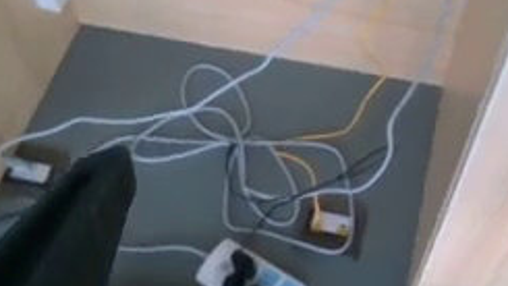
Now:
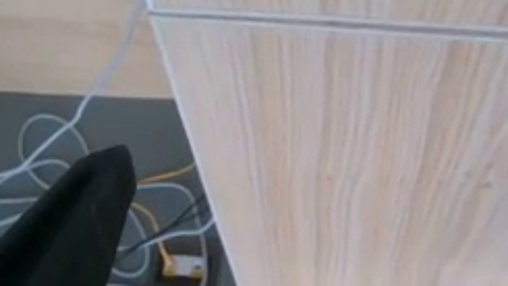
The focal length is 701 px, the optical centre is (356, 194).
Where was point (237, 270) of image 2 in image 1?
[451, 216]
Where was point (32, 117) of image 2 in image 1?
[195, 66]
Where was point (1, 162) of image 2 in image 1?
[165, 104]
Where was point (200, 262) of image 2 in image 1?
[346, 221]
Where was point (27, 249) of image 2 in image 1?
on the gripper
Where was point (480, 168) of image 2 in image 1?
out of view
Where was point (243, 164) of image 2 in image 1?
out of view
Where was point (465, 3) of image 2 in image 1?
out of view
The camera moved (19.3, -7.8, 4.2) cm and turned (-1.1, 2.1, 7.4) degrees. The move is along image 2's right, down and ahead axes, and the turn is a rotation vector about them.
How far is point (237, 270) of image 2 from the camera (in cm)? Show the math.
Match in image 1: (451, 216)
Lens distortion: small
With the camera's turn undone = (451, 216) rotated by (1.1, -2.1, -7.4) degrees = (426, 192)
Shift in x = 426 - 237 = 189 px
Pixels from centre = 426 - 356 = 70 px
Depth = (focal length * move right - pixels from centre * move ahead) / shift = (701 * 19.3 - 70 * 4.2) / 189 = (13529.3 - 294) / 189 = 13235.3 / 189 = 70.0 cm
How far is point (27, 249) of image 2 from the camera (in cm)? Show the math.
Match in image 1: it moves with the camera, so can't triangulate
Depth ~ 10.0 cm
